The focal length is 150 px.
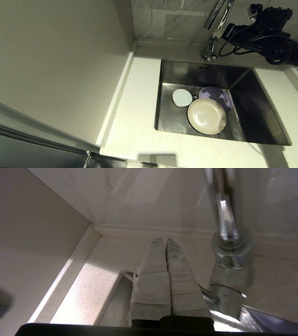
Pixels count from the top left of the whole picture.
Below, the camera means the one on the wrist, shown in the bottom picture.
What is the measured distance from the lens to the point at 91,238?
0.525m

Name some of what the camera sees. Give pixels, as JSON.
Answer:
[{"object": "thin chrome lever", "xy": [209, 297]}]
